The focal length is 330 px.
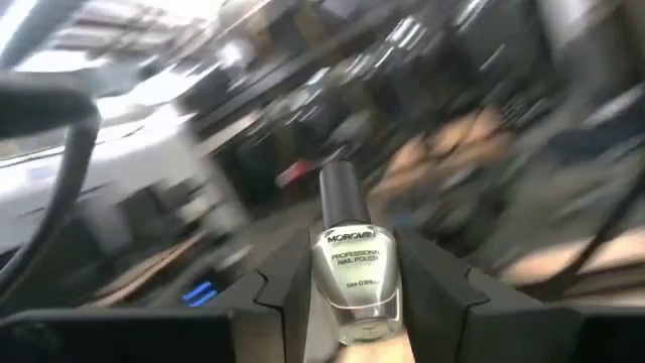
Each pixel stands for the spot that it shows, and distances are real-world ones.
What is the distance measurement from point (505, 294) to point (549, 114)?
8.533 ft

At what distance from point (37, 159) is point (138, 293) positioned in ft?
4.888

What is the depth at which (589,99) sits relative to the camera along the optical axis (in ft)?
6.618

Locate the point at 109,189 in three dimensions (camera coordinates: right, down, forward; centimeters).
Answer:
(-215.9, 4.3, 324.4)

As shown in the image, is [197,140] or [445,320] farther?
[197,140]

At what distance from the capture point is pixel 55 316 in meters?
0.035

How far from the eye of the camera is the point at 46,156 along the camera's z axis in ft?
9.395

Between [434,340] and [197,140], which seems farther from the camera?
[197,140]

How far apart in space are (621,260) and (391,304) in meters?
0.830

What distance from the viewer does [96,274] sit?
119.96 inches

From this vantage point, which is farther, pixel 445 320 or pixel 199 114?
pixel 199 114

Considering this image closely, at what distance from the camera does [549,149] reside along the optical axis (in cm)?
216.6

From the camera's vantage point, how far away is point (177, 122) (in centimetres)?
357.4

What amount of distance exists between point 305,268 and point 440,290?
0.106 feet

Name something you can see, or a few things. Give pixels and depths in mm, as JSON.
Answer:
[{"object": "pale nail polish bottle", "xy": [355, 267], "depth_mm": 87}]

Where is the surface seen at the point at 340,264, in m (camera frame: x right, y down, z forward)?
(0.004, 0.021, 0.088)

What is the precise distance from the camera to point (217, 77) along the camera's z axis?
343.9 cm

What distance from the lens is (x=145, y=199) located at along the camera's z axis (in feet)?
11.149
